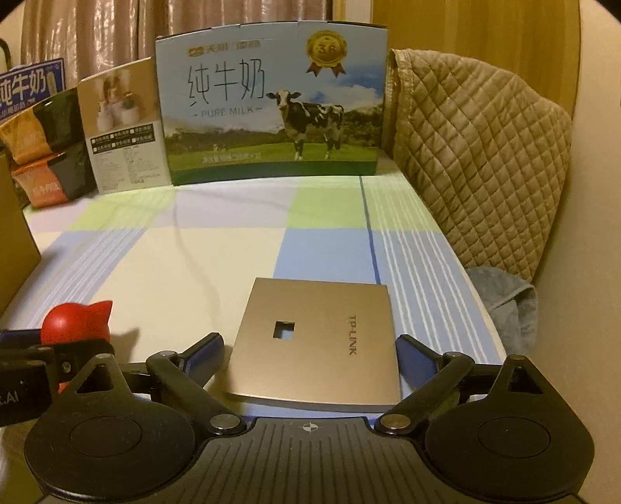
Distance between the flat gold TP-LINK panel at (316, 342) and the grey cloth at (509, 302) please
Roughly 49.5cm in a straight line.
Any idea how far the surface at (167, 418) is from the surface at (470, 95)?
The distance is about 53.3cm.
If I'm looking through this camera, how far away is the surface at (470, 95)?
36.2cm or so.
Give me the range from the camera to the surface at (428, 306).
Around 18.7cm.
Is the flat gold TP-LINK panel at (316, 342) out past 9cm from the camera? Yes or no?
yes
